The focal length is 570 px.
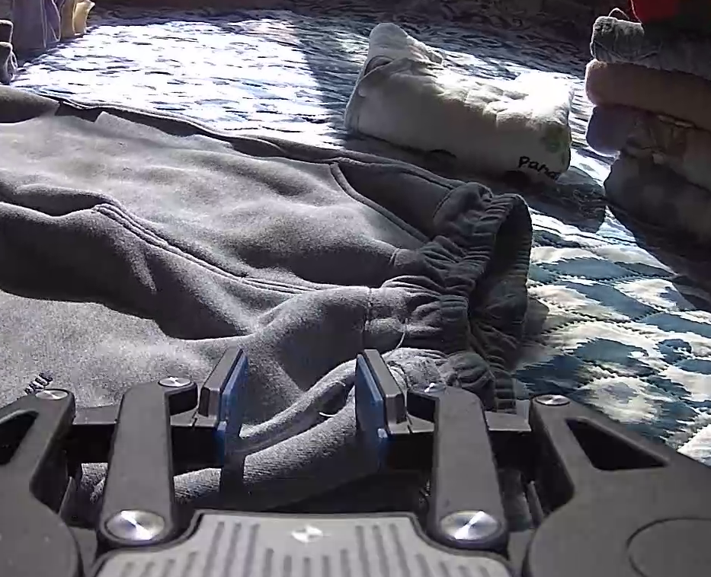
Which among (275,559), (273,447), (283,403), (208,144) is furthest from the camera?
(208,144)

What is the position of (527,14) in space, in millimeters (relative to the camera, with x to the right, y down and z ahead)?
(586, -878, 1651)

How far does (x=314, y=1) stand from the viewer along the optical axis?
1530mm

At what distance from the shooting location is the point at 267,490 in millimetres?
163

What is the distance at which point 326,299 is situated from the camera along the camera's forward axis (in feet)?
0.721

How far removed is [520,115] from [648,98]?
0.393ft

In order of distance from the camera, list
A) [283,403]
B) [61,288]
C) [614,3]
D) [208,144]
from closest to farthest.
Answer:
1. [283,403]
2. [61,288]
3. [208,144]
4. [614,3]

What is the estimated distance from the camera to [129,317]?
228mm

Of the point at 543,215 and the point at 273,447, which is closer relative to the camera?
the point at 273,447

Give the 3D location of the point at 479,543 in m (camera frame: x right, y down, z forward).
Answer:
(0.015, 0.029, 0.059)

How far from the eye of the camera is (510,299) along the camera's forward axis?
26.4cm

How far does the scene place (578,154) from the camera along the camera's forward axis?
571 mm

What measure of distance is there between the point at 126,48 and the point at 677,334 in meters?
0.781

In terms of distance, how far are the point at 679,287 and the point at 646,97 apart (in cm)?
18.3

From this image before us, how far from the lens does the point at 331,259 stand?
0.273 m

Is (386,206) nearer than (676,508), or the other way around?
(676,508)

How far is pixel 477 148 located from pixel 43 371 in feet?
1.227

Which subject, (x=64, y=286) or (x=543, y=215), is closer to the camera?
(x=64, y=286)

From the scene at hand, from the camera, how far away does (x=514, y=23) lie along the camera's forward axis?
1622 millimetres

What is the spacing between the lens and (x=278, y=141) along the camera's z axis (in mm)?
400

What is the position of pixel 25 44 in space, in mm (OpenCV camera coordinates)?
(-461, -336, 645)

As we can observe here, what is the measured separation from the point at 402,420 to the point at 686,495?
0.052 meters
